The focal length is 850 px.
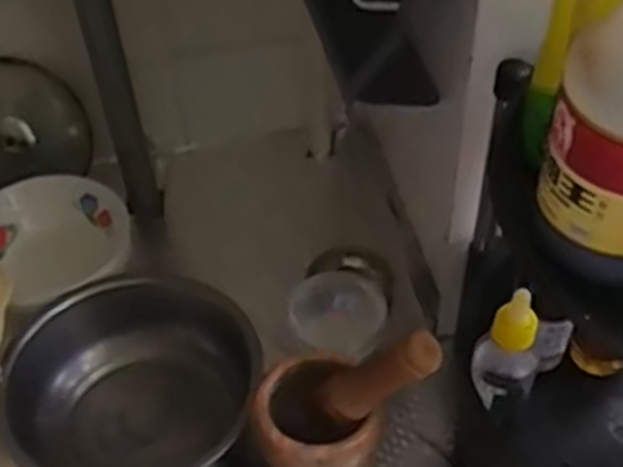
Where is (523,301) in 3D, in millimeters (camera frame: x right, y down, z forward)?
(152, 49, 601)

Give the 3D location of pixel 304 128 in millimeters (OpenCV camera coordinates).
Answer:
(-8, -117, 968)

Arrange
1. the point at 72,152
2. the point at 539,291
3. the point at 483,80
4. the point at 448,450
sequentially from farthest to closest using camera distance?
the point at 72,152, the point at 448,450, the point at 539,291, the point at 483,80

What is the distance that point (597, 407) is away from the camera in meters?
0.73

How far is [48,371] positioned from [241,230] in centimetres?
34.1

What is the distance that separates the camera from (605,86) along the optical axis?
1.296 ft

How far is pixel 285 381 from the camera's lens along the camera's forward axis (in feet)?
2.15

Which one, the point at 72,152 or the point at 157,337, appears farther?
the point at 72,152

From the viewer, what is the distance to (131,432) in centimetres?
75.1

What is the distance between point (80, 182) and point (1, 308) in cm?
16.0

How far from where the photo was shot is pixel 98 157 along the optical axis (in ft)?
3.16

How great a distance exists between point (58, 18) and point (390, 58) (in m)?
0.37

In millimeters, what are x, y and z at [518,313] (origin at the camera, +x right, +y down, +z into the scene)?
(149, 58, 606)

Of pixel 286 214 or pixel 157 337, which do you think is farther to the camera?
pixel 286 214

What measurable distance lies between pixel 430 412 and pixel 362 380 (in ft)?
0.60

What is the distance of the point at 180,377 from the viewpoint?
30.07 inches

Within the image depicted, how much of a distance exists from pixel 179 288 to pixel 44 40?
0.28 meters

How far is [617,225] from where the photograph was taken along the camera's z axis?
0.42 m

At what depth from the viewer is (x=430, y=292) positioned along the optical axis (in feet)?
2.61

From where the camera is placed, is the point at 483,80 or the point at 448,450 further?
the point at 448,450

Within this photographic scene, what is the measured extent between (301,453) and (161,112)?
1.553 feet

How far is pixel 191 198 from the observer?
0.99 metres

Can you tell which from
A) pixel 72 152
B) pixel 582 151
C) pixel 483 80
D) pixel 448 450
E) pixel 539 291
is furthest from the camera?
pixel 72 152
